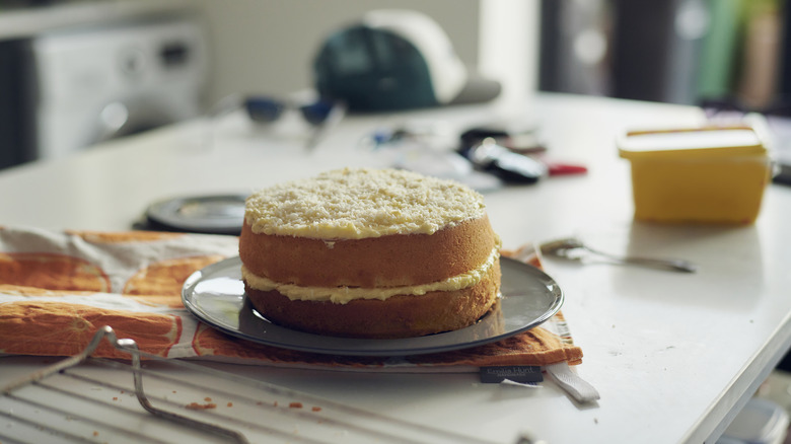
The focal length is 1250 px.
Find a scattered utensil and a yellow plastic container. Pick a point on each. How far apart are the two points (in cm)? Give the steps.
Scattered utensil: pixel (577, 245), depth ≈ 120.9 cm
Yellow plastic container: pixel (697, 173), depth ≈ 128.3 cm
Offset across the image ≈ 15.2 cm
Depth offset = 128.3 - 120.9 = 7.4 cm
Distance = √(offset across the image² + depth offset²) = √(15.2² + 7.4²) = 16.9 cm
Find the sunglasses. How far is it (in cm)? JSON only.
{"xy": [280, 106], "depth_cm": 180.1}
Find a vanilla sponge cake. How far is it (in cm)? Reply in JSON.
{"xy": [369, 253], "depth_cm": 95.6}
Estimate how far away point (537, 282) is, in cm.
105.9
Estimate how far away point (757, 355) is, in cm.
100.5
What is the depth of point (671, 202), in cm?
130.6
